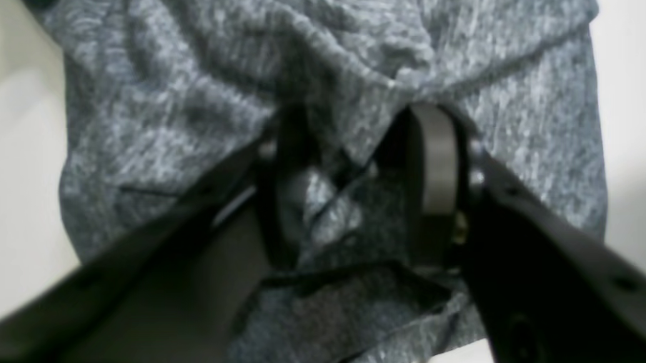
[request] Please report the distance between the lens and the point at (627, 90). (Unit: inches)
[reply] approximately 5.5 inches
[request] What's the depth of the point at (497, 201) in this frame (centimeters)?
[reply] approximately 7.5 centimeters
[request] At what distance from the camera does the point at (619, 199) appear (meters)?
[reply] approximately 0.143 meters
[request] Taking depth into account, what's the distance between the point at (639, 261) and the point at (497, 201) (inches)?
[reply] approximately 4.7 inches
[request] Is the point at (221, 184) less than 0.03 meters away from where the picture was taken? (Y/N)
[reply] N
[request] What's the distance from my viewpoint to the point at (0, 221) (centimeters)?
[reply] approximately 17.9 centimeters
